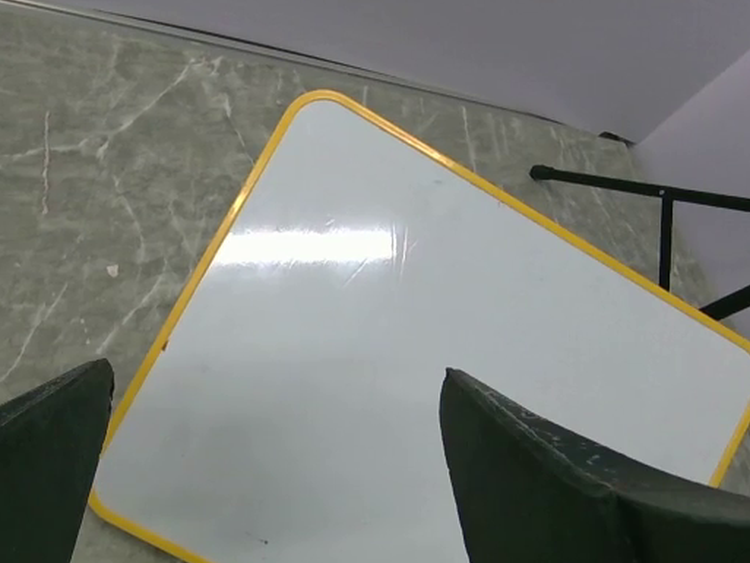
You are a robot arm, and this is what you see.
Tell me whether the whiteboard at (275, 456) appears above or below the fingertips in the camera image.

Below.

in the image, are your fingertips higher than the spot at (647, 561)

Yes.

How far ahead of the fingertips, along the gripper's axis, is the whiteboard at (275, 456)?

6.4 cm.

